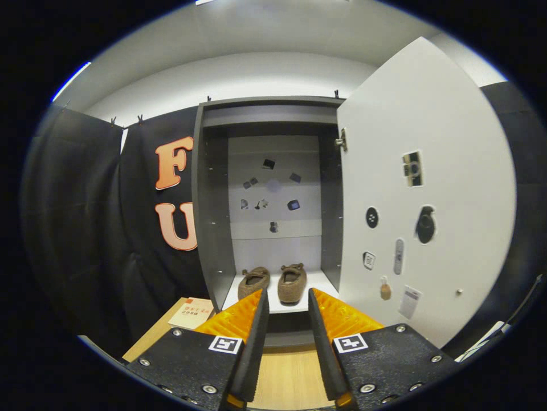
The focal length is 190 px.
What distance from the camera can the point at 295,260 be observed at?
717mm

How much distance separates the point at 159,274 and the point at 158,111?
1125mm

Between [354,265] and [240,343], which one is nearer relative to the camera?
[240,343]

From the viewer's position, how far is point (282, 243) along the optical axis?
2.345 ft

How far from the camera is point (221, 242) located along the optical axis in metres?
0.570

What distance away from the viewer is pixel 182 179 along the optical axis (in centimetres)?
85.4

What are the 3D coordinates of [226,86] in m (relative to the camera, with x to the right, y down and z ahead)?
(-0.299, -0.827, 0.888)

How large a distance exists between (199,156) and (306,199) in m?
0.453

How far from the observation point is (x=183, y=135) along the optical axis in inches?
32.41

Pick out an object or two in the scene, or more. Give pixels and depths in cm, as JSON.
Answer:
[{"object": "open shoe cabinet", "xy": [214, 229], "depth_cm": 50.9}]

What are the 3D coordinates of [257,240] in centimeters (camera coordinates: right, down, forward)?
(-6.4, 15.3, 71.2)

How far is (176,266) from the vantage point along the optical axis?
2.872ft

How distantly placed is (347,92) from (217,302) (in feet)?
4.422

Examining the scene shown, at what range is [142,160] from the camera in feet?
2.714

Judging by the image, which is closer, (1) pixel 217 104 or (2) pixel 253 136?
(1) pixel 217 104

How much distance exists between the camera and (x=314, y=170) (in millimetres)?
720

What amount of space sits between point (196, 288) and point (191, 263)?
0.176 m

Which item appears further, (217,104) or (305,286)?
(305,286)
